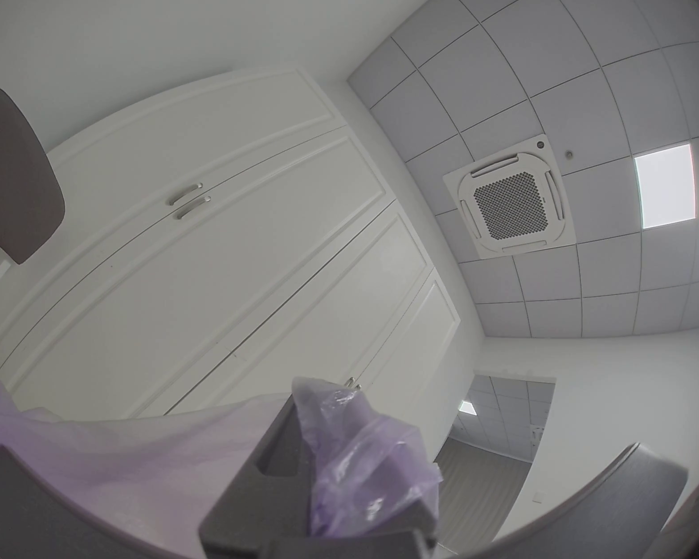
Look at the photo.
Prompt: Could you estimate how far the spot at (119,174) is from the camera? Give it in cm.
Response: 38.9 cm

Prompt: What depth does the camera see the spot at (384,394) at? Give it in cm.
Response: 89.2 cm

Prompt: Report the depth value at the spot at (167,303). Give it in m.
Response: 0.469 m

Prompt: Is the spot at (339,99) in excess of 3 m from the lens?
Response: no

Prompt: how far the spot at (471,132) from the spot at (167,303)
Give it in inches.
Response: 82.6 in

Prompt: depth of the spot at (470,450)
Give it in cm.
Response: 543.5 cm

